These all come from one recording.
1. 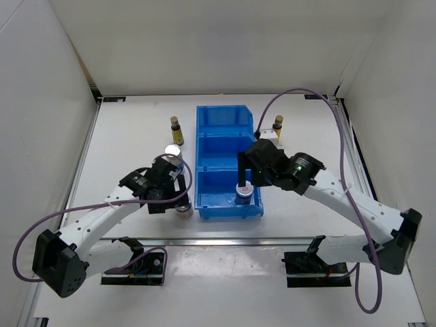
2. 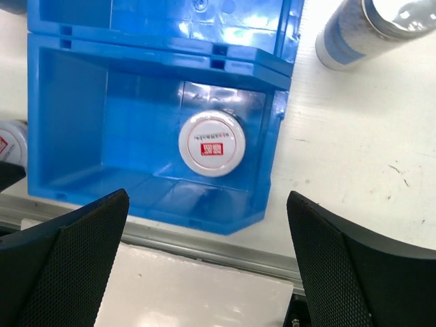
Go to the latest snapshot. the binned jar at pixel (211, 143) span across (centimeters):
6.1
